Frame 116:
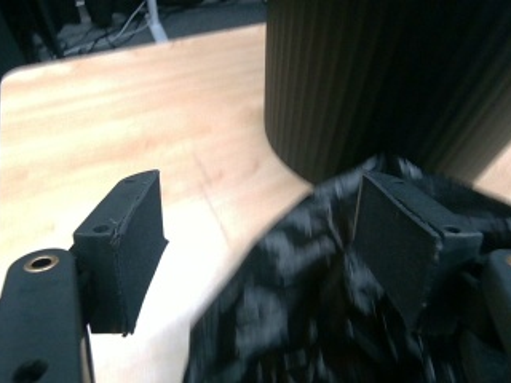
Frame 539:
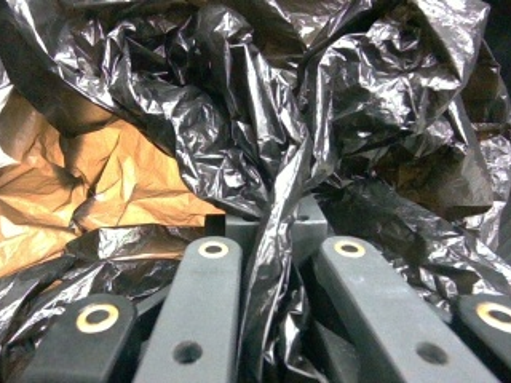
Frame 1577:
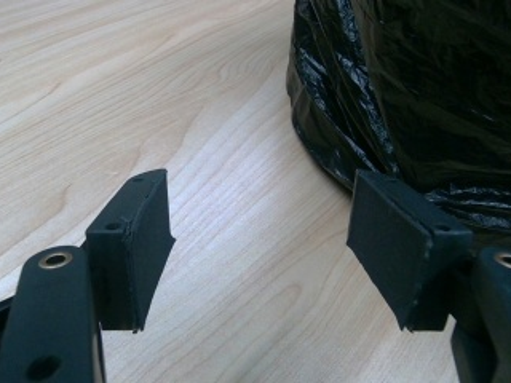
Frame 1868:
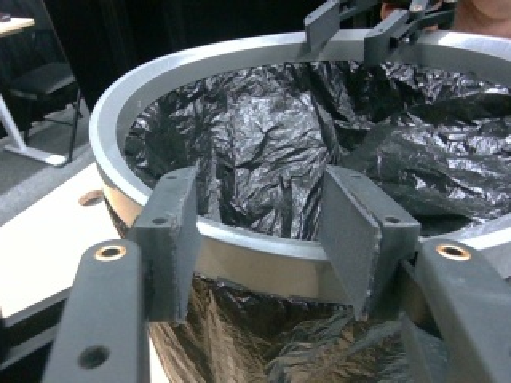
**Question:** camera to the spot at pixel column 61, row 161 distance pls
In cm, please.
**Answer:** 186.9 cm.

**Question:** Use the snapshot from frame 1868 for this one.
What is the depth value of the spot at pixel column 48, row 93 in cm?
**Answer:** 167.9 cm.

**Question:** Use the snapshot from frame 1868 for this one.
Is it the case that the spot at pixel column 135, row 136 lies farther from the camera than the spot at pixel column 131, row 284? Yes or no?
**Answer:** Yes.

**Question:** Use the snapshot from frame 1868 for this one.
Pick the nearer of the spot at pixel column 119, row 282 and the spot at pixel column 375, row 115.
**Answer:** The spot at pixel column 119, row 282.

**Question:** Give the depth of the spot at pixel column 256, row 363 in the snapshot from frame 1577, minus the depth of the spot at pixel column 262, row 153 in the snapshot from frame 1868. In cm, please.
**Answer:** -13.7 cm.

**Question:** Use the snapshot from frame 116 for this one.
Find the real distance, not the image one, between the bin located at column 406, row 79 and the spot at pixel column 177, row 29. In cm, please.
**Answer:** 198.2 cm.

